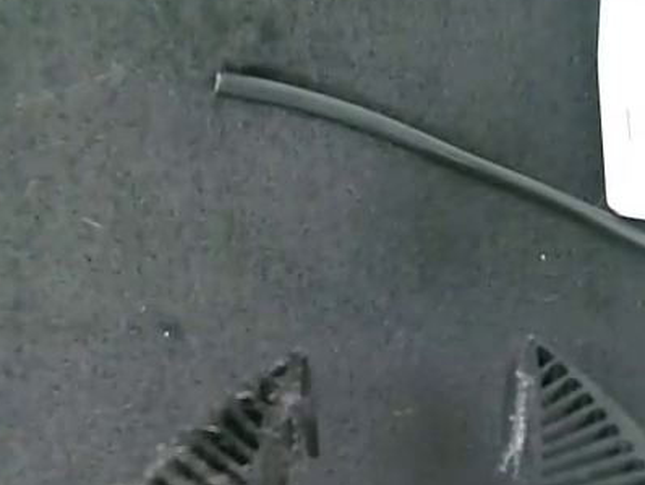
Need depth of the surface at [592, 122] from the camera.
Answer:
About 6.2 in
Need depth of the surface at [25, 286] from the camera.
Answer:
About 6.1 in
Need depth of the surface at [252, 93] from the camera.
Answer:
About 5.9 in
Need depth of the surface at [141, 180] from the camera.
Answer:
About 6.0 in
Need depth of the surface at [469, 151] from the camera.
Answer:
About 6.2 in
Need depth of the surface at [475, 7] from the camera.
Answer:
About 6.0 in
